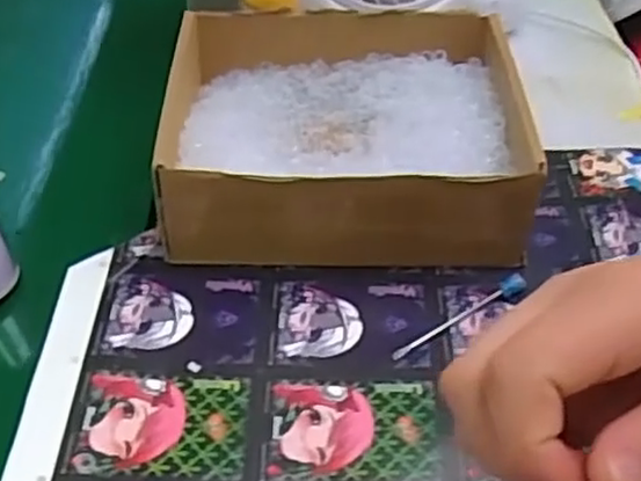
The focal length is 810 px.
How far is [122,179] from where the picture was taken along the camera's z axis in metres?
0.878

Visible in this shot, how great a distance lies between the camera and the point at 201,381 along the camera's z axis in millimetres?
410

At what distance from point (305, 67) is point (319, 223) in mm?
160

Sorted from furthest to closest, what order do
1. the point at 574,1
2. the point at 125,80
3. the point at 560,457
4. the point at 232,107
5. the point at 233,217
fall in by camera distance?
the point at 125,80, the point at 574,1, the point at 232,107, the point at 233,217, the point at 560,457

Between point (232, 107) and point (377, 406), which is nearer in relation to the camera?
point (377, 406)

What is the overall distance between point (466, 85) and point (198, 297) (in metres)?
0.223

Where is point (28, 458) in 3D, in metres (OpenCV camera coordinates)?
(-0.137, 0.102, 0.375)

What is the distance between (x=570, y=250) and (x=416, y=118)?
0.413ft

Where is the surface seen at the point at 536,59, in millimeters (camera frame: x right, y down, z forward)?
(165, -139, 623)

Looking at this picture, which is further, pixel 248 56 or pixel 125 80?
pixel 125 80

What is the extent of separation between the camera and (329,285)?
0.459 meters

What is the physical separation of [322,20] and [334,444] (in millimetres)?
289

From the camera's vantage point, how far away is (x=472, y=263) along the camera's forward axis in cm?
46.8

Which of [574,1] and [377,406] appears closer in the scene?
[377,406]

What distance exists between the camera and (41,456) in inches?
14.77

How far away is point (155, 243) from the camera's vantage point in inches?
18.59

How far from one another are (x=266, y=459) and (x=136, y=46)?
510mm

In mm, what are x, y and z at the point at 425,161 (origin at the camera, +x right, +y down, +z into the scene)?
(63, -47, 481)

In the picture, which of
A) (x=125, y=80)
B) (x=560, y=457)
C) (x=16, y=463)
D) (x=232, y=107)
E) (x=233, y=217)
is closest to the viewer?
(x=560, y=457)

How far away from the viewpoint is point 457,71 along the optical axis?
53.5 cm

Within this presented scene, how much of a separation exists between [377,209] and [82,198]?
0.525 meters

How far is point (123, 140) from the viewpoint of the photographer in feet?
2.777

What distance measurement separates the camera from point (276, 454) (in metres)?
0.383
